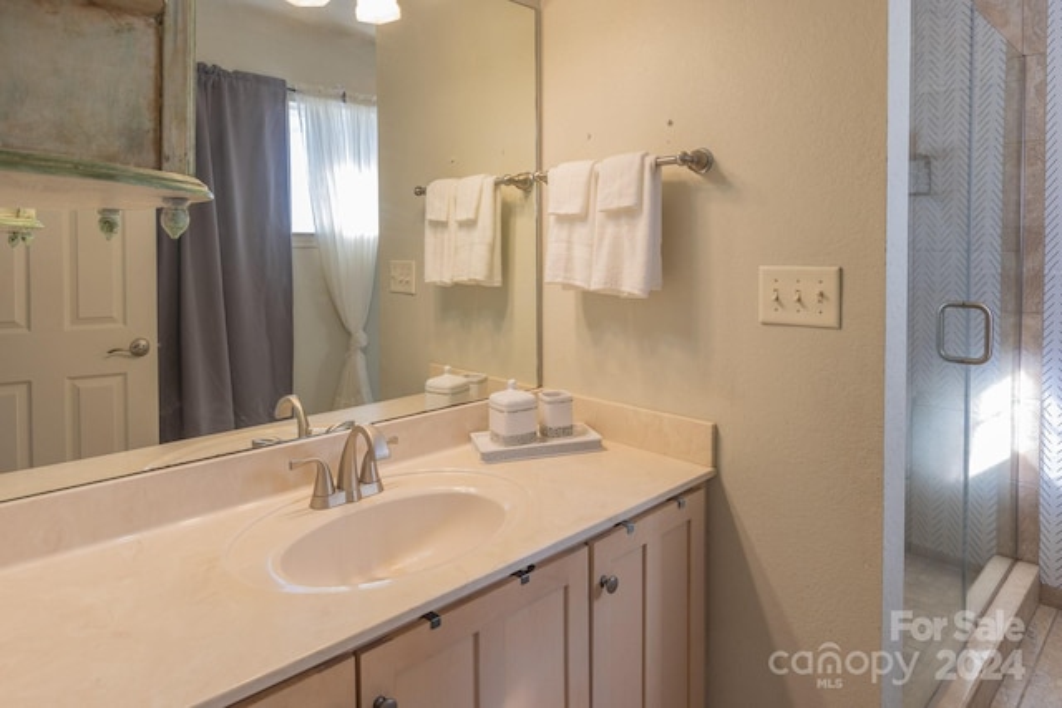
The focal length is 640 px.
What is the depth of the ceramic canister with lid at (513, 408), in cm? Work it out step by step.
Endpoints: (513, 380), (513, 445)
Real size ≈ 15.3 cm
Apparent size = 445 - 380 = 65 px
Distance = focal length · real size / apparent size = 640 · 15.3 / 65 = 150.6 cm
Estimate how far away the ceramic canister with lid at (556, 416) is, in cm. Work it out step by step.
Endpoints: (556, 390), (556, 437)
Real size ≈ 11.6 cm
Apparent size = 437 - 390 = 47 px
Distance = focal length · real size / apparent size = 640 · 11.6 / 47 = 158.0 cm
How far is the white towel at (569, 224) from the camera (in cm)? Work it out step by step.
Endpoints: (571, 161), (567, 287)
Real size ≈ 30.4 cm
Apparent size = √((571 - 567)² + (287 - 161)²) = 126 px
Distance = focal length · real size / apparent size = 640 · 30.4 / 126 = 154.4 cm
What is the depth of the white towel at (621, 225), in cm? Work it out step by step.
Endpoints: (625, 154), (625, 297)
Real size ≈ 31.6 cm
Apparent size = 297 - 154 = 143 px
Distance = focal length · real size / apparent size = 640 · 31.6 / 143 = 141.4 cm
